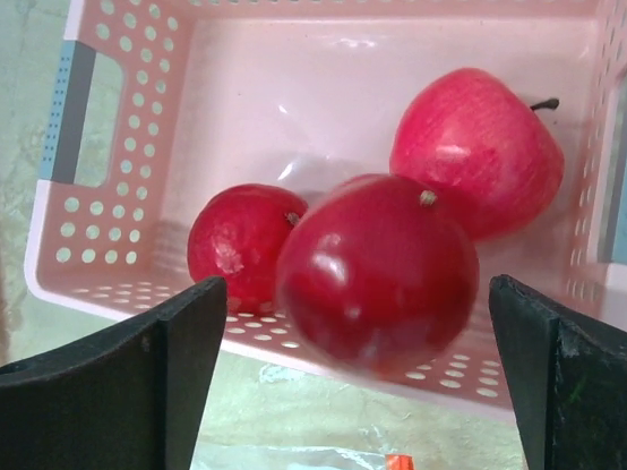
what is distance of the pink perforated basket seen at (x=274, y=71) to the camera
Answer: approximately 29.7 cm
Side of the pink perforated basket seen at (x=274, y=71) with respect to the end effector: left or right?
Answer: left
Am I, at my fingertips, closer than 20 cm to the fruit seen at (x=470, y=139)?
Answer: yes
